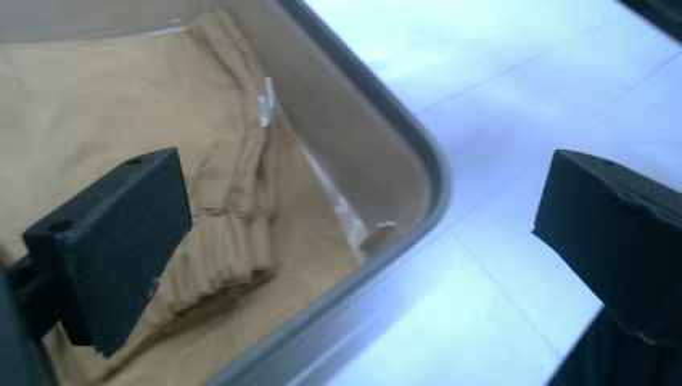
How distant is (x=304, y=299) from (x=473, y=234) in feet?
0.452

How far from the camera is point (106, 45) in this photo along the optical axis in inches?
9.14

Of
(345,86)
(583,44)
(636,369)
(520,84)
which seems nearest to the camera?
(345,86)

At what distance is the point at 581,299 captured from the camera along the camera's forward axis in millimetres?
247

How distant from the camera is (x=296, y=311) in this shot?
0.178 m

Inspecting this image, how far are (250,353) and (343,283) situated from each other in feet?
0.116

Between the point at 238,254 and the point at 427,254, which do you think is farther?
the point at 427,254

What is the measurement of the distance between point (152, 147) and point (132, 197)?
14.6cm

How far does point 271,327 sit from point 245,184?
7.2cm

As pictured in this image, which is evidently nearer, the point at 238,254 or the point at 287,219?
the point at 238,254

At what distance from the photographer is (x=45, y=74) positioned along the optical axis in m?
0.201

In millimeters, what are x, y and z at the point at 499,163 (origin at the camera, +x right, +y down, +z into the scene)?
(137, -25, 298)

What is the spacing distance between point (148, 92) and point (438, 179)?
0.591 ft

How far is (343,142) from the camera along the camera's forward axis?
20.7 centimetres

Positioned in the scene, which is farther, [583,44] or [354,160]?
[583,44]

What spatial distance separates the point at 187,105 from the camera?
217 mm

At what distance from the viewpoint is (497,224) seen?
10.33 inches

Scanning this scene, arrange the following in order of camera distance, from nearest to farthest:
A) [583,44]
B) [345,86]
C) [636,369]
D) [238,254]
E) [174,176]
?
1. [174,176]
2. [238,254]
3. [345,86]
4. [636,369]
5. [583,44]

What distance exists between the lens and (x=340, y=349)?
18.8 centimetres

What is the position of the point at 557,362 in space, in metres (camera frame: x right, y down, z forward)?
(0.137, 0.107, 0.217)

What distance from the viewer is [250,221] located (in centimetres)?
17.4

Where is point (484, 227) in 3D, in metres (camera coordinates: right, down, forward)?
(0.108, 0.026, 0.258)

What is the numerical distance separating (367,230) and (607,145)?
29.7 centimetres
